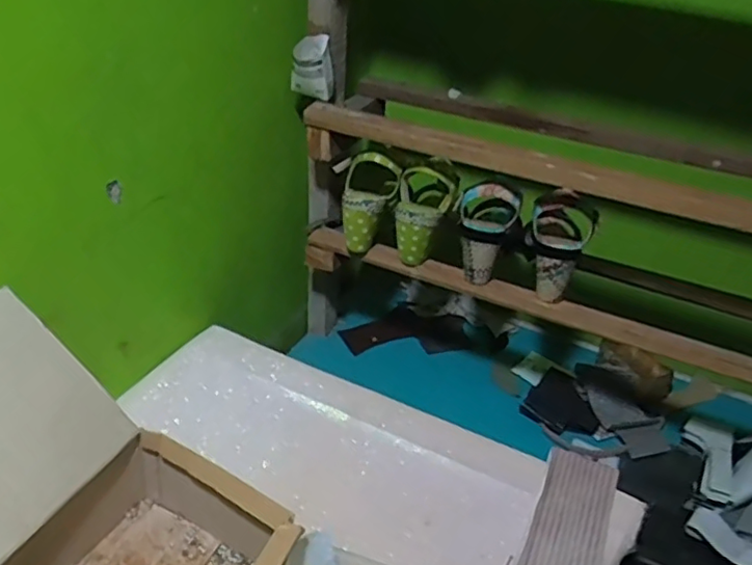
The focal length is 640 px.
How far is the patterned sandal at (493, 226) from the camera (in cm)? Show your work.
Edge pixels: (513, 187), (468, 281)
True size parallel to the image plane ≈ 14.3 cm
Size in the image = √((513 − 468)² + (281 − 187)²) = 104 px
Depth = focal length × true size / size in the image = 640 × 14.3 / 104 = 88.0 cm
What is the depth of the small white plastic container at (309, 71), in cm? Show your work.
Edge pixels: (321, 33), (321, 101)
True size parallel to the image plane ≈ 9.4 cm
Size in the image = 101 − 33 = 68 px
Depth = focal length × true size / size in the image = 640 × 9.4 / 68 = 88.5 cm
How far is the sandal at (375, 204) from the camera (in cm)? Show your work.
Edge pixels: (380, 152), (354, 254)
True size parallel to the image plane ≈ 15.2 cm
Size in the image = √((380 − 354)² + (254 − 152)²) = 105 px
Depth = focal length × true size / size in the image = 640 × 15.2 / 105 = 92.6 cm
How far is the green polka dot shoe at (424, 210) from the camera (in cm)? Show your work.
Edge pixels: (442, 173), (401, 262)
True size parallel to the image plane ≈ 14.0 cm
Size in the image = √((442 − 401)² + (262 − 173)²) = 98 px
Depth = focal length × true size / size in the image = 640 × 14.0 / 98 = 91.4 cm
